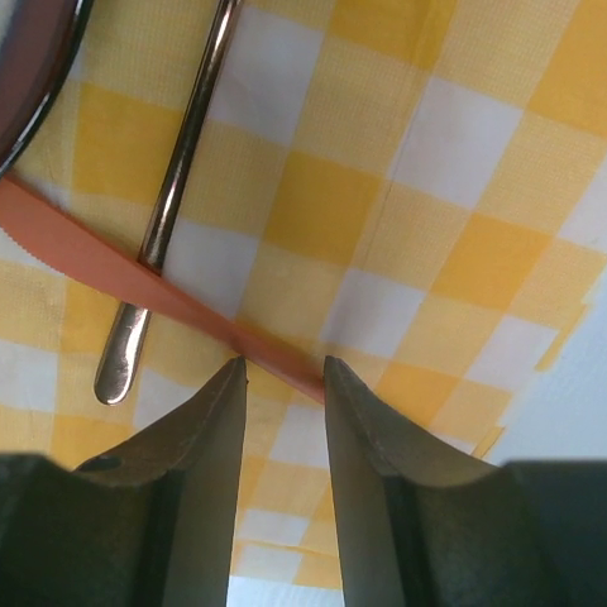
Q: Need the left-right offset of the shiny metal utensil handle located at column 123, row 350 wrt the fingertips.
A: Something like 4.8 centimetres to the left.
